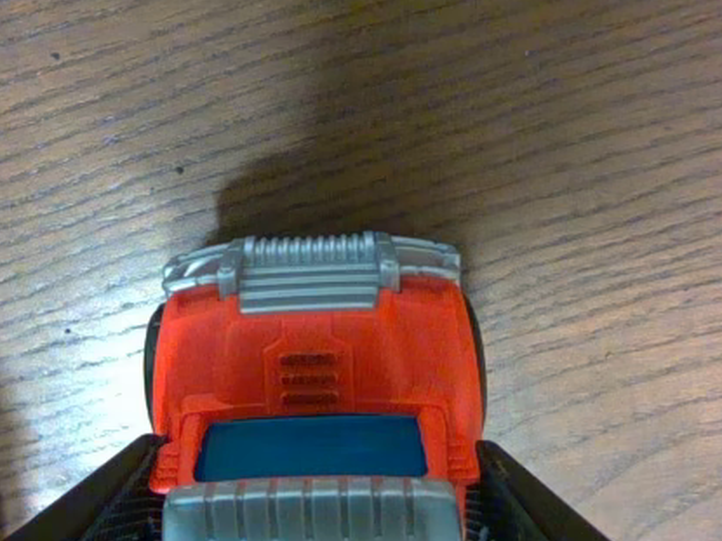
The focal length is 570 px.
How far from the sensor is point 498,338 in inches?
5.25

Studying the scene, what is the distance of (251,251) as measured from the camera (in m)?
0.10

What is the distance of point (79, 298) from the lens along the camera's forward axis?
126 mm

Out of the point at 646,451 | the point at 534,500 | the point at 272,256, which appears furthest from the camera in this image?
the point at 646,451

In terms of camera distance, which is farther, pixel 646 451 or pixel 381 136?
pixel 646 451

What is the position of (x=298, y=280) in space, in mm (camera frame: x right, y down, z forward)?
(-10, 2, 92)

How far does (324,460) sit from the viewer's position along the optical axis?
79 mm

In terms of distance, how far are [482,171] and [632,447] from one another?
0.261ft

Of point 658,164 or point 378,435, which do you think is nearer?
point 378,435

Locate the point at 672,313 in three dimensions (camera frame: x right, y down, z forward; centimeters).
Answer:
(7.0, 1.0, 13.3)

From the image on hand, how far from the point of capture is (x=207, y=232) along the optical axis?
12.3 centimetres

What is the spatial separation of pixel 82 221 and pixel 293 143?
5.0 centimetres

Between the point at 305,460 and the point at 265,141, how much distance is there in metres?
0.07

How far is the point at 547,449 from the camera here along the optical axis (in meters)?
0.14

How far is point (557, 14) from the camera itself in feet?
0.37

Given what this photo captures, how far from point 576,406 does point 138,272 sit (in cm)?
10.8

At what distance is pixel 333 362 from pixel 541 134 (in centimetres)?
6.7

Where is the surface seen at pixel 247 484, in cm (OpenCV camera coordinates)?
(-1.5, 2.8, 7.2)

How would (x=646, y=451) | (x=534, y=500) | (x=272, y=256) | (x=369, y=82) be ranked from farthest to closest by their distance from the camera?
(x=646, y=451), (x=369, y=82), (x=272, y=256), (x=534, y=500)

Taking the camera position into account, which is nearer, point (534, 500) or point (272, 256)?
point (534, 500)

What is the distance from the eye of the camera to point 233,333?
0.09 metres

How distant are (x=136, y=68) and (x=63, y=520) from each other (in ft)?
0.29

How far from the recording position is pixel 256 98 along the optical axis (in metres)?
0.11
